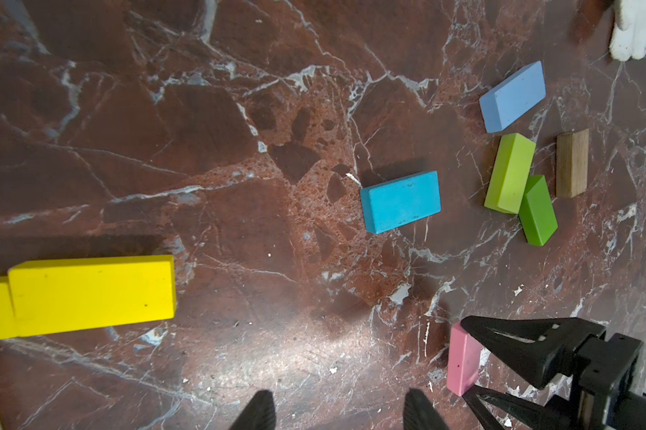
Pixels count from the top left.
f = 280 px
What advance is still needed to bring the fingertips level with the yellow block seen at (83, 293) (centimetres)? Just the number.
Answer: 4.5
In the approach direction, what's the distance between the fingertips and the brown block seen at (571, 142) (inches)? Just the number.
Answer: 8.9
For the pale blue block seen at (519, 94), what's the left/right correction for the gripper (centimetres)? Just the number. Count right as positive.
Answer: 14.8
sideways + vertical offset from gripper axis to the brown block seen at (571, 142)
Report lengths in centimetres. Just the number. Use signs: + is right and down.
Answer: (22.8, -5.1)
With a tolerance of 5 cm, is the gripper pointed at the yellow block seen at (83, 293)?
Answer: No.
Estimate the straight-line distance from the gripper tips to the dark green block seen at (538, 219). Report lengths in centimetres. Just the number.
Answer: 27.1
